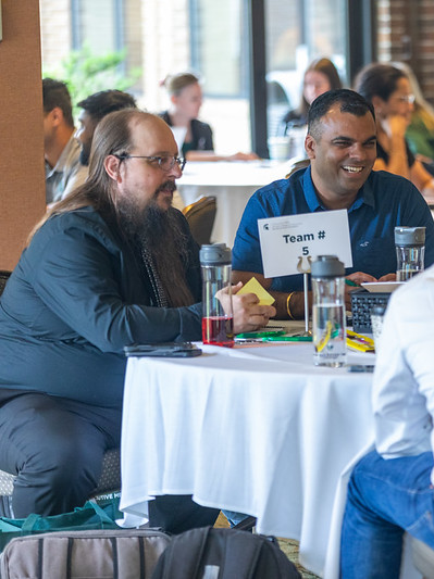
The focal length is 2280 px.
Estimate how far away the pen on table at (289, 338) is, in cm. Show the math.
Edges: (261, 338), (312, 338)
True size ≈ 13.3 cm
Size in pixels = 312 − 261 = 51 px
Depth = focal length × true size / size in pixels = 2280 × 13.3 / 51 = 594.6 cm
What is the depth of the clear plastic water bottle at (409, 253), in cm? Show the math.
Edges: (404, 226), (404, 281)
True size ≈ 15.1 cm
Size in pixels = 281 − 226 = 55 px
Depth = focal length × true size / size in pixels = 2280 × 15.1 / 55 = 626.0 cm
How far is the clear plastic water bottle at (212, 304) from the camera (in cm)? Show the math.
Edges: (215, 243), (218, 346)
True size ≈ 25.9 cm
Size in pixels = √((218 − 215)² + (346 − 243)²) = 103 px
Depth = focal length × true size / size in pixels = 2280 × 25.9 / 103 = 573.3 cm
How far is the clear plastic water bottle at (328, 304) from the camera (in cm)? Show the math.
Edges: (328, 255), (330, 367)
True size ≈ 25.9 cm
Size in pixels = √((330 − 328)² + (367 − 255)²) = 112 px
Depth = focal length × true size / size in pixels = 2280 × 25.9 / 112 = 527.2 cm
